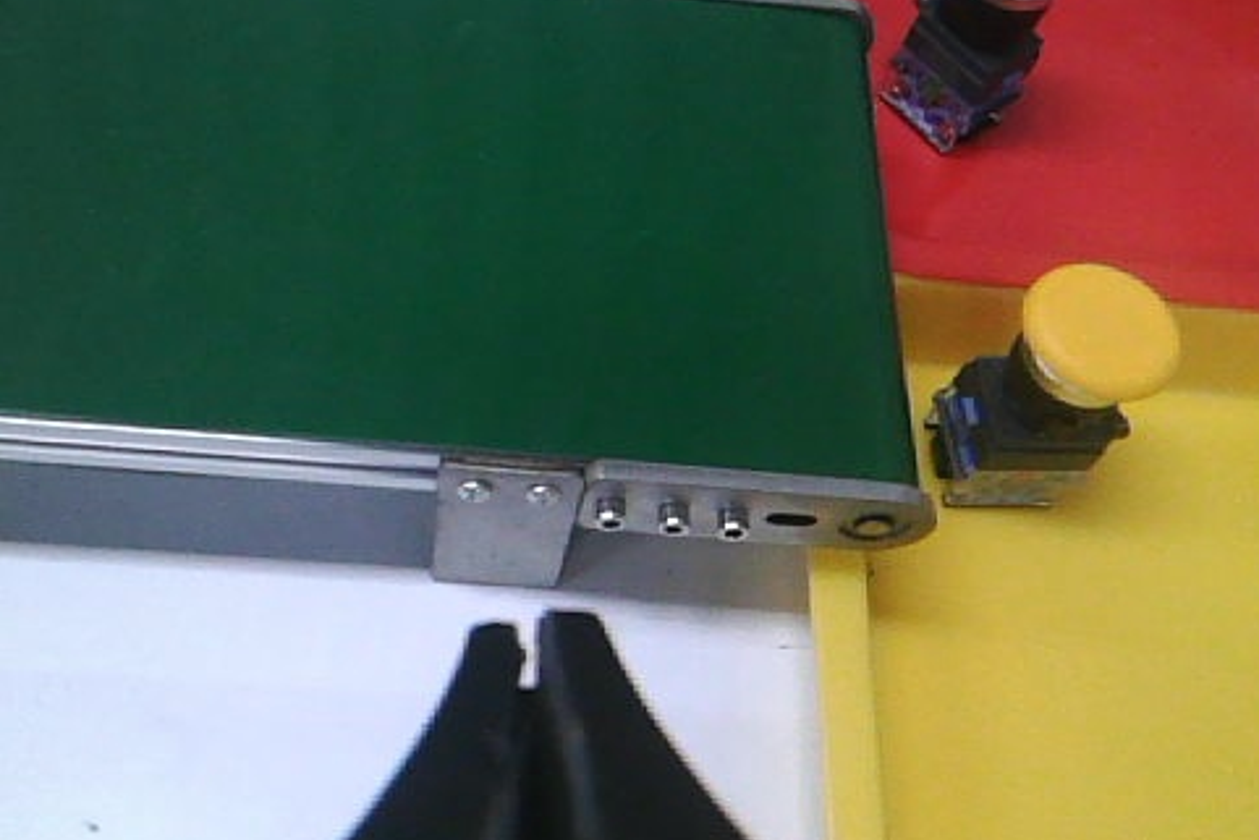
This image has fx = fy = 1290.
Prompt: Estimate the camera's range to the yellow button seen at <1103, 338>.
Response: 0.307 m

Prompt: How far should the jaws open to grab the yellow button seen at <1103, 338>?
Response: 0.037 m

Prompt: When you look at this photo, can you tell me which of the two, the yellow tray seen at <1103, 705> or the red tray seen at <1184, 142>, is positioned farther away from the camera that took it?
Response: the red tray

